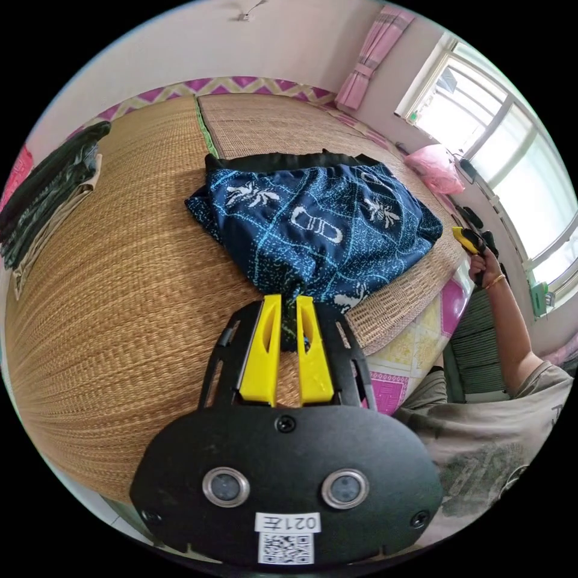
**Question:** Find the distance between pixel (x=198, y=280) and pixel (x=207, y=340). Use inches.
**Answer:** roughly 3.4 in

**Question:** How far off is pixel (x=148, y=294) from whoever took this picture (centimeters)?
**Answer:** roughly 19.5 cm

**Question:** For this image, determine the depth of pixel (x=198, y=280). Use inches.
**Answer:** roughly 8.9 in

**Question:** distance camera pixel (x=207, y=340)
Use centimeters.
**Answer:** roughly 19.9 cm

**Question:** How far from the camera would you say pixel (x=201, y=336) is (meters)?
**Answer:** roughly 0.199 m

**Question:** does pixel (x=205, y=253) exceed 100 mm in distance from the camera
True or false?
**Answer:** true

